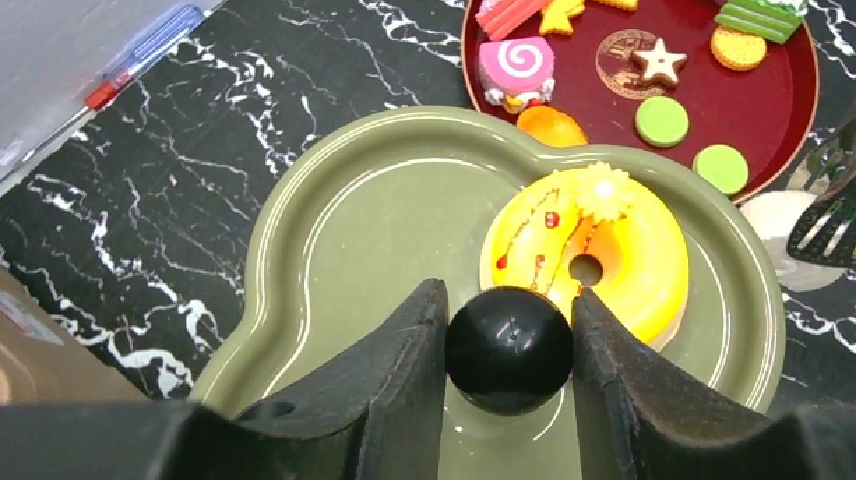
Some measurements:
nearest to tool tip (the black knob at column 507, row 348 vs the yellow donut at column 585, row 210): the black knob
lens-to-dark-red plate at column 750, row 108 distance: 517 mm
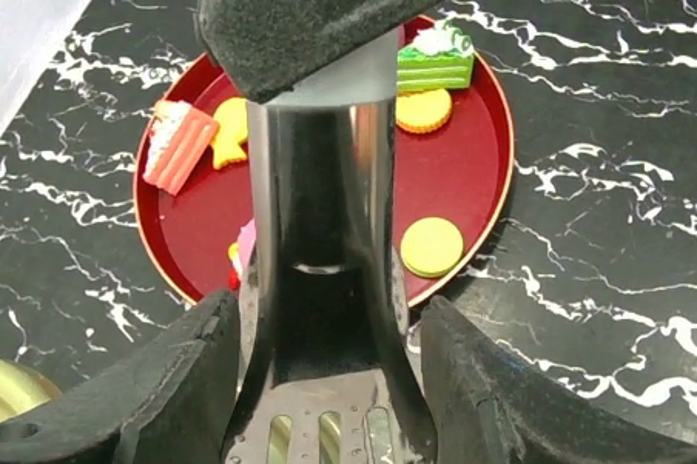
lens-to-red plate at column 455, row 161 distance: 518 mm
